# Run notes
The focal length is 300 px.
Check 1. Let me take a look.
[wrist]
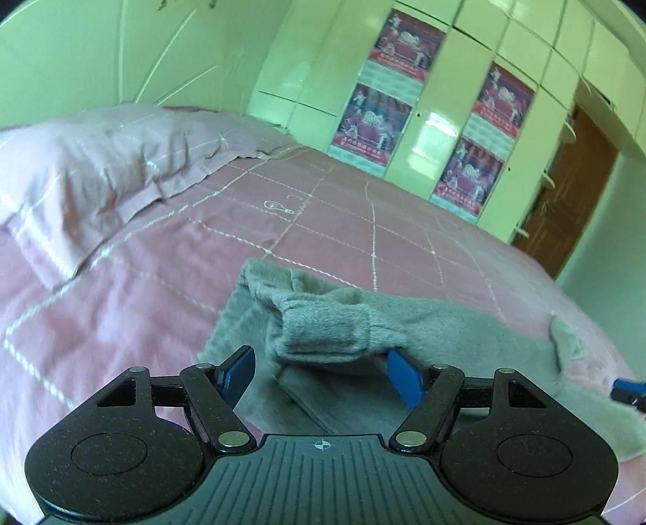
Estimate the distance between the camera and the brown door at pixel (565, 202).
roughly 214.6 cm
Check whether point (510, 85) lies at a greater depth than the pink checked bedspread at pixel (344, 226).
yes
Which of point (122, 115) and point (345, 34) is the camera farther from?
point (345, 34)
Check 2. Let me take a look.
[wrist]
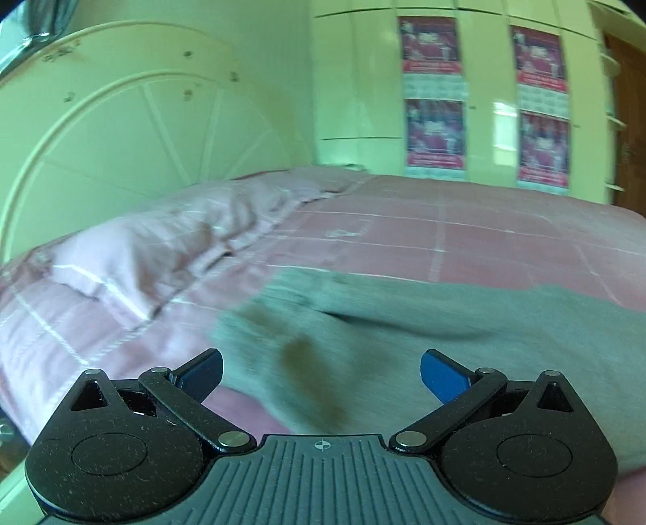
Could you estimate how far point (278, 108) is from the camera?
roughly 135.1 cm
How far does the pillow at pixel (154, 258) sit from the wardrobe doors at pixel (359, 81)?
roughly 185.1 cm
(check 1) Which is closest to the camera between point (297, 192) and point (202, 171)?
point (202, 171)
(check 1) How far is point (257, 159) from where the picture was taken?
roughly 72.5 cm
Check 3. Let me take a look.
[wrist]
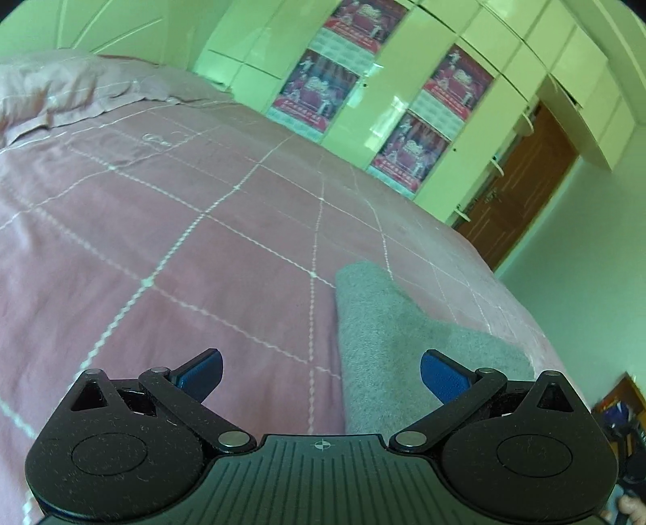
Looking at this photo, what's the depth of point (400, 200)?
roughly 128.5 cm
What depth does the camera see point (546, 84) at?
roughly 158.6 cm
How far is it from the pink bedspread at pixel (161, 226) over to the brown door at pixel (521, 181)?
roughly 303.3 cm
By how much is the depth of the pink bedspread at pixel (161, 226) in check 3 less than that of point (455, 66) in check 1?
118.3 cm
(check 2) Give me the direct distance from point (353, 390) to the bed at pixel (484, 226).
roughly 54.6 cm
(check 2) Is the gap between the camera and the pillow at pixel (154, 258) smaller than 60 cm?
yes
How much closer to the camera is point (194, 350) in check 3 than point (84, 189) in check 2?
36.6 cm
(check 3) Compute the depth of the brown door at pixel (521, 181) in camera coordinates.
roughly 233.5 cm
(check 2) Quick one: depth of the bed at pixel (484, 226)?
roughly 58.3 cm
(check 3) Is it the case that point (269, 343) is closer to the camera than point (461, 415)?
no
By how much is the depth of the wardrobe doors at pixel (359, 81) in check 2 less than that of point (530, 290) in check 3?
83.6 cm
